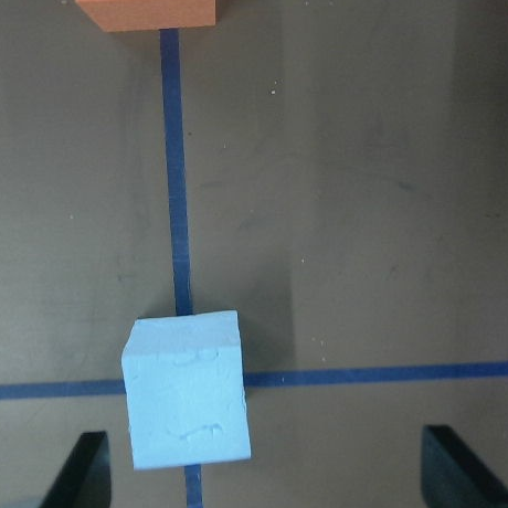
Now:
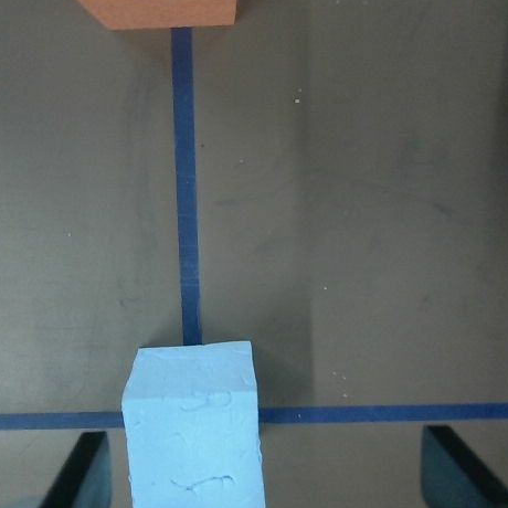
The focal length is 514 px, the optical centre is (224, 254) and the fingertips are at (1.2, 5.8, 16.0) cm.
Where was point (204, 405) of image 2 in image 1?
[194, 360]
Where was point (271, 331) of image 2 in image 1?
[255, 302]
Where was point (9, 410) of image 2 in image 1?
[18, 380]
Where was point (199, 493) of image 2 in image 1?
[191, 441]
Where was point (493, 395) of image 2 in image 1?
[458, 357]
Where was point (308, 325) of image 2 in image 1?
[288, 295]
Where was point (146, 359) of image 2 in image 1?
[142, 327]
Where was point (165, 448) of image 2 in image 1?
[160, 400]
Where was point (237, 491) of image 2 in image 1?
[226, 439]
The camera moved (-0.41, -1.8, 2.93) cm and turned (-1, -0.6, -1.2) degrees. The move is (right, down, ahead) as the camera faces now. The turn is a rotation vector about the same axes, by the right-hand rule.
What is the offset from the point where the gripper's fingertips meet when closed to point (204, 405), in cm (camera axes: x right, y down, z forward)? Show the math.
Same point in image 1: (194, 360)
Lens distortion: small
With the camera's turn undone = (194, 360) rotated by (1, 0.6, 1.2) degrees = (197, 350)
Parallax in y = 350 - 405 = -55 px
Pixels from centre = 350 - 254 = 96 px
Depth = (focal length * move down - pixels from centre * move ahead) / parallax = (514 * (-1.8) - 96 * 2.93) / (-55) = (-925.2 - 281.28) / (-55) = -1206.48 / (-55) = 21.9 cm
Right of the camera = (x - centre x) * depth / focal length = (204 - 224) * 21.9 / 514 = -0.9 cm
Down from the camera = (y - centre y) * depth / focal length = (405 - 254) * 21.9 / 514 = 6.4 cm
From the fingertips = (right, down, depth) - fingertips = (-0.9, 6.4, 21.9) - (1.2, 5.8, 16.0) = (-2.1, 0.6, 5.9) cm
Between the fingers? no
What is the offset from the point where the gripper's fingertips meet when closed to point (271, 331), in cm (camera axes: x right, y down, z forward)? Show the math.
Same point in image 1: (255, 302)
Lens distortion: small
With the camera's turn undone = (255, 302) rotated by (1, 0.6, 1.2) degrees = (259, 294)
Parallax in y = 294 - 331 = -37 px
Pixels from centre = 294 - 254 = 40 px
Depth = (focal length * move down - pixels from centre * move ahead) / parallax = (514 * (-1.8) - 40 * 2.93) / (-37) = (-925.2 - 117.2) / (-37) = -1042.4 / (-37) = 28.2 cm
Right of the camera = (x - centre x) * depth / focal length = (271 - 224) * 28.2 / 514 = 2.6 cm
Down from the camera = (y - centre y) * depth / focal length = (331 - 254) * 28.2 / 514 = 4.2 cm
From the fingertips = (right, down, depth) - fingertips = (2.6, 4.2, 28.2) - (1.2, 5.8, 16.0) = (1.4, -1.6, 12.2) cm
Between the fingers? no
